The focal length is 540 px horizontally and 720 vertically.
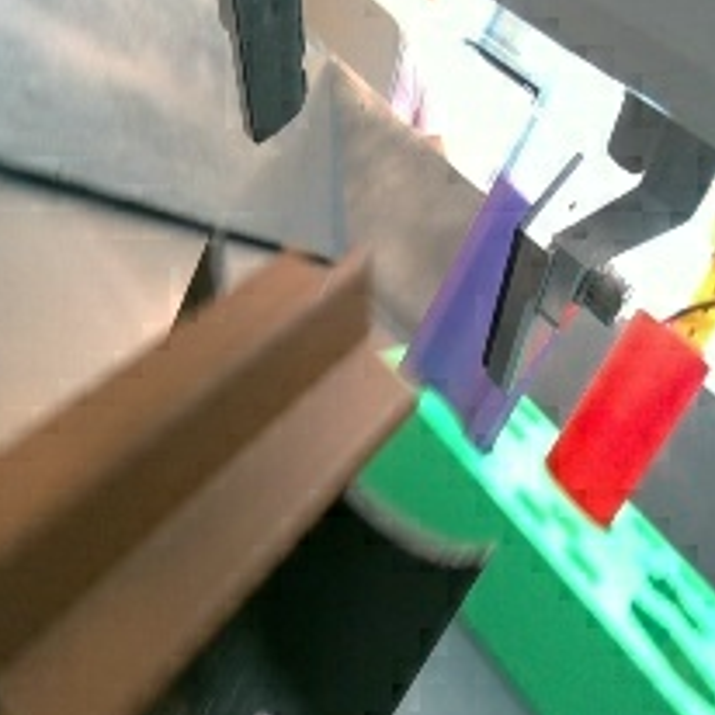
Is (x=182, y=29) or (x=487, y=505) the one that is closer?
(x=487, y=505)

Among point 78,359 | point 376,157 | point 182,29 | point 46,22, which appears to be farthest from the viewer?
point 376,157

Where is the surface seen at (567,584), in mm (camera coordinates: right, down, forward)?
(96, 78, 252)

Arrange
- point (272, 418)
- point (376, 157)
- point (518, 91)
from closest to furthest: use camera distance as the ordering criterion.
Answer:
point (272, 418)
point (376, 157)
point (518, 91)

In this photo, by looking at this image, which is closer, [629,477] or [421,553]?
[421,553]

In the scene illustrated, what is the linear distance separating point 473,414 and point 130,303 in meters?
0.19

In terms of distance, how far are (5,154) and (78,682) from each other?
0.885 feet

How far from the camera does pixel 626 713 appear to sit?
23.9 centimetres

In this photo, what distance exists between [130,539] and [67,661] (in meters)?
0.02

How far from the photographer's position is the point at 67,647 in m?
0.10

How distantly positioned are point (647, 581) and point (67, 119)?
40.7 centimetres

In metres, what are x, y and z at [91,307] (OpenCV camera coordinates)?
(-0.130, -0.019, 0.263)

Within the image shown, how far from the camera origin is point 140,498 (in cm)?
10.6

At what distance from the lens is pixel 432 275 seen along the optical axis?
1.948 ft

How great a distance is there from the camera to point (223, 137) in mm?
459

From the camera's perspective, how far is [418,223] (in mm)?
609

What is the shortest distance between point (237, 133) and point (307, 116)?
0.461 feet

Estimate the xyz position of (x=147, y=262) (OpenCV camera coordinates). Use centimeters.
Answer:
(-13.0, -4.4, 33.2)

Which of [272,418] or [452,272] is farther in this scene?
[452,272]

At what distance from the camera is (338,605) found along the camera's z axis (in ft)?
0.54

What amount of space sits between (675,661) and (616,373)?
4.74 inches

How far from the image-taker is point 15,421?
186 mm

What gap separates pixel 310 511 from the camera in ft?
0.40
